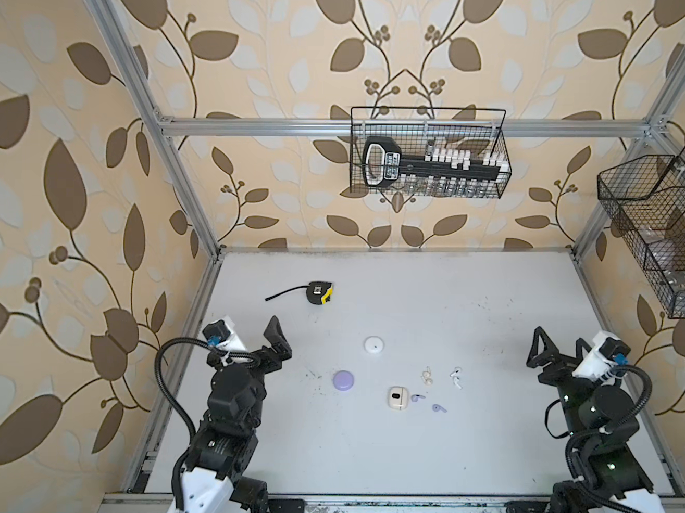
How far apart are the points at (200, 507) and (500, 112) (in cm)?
95.1
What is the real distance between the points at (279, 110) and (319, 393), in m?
0.685
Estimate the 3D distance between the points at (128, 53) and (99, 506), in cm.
93.8
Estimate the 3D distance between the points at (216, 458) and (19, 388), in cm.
33.5
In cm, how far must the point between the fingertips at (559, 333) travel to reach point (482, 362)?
26.4
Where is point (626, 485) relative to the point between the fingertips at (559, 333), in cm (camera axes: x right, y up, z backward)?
0.3, -19.7, 19.3
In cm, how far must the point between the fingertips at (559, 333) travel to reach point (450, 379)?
29.5
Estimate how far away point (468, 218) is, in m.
1.172
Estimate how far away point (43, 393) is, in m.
0.642
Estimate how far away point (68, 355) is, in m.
0.688
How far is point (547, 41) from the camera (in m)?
0.803
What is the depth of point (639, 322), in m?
0.995
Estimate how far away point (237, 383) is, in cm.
55.7
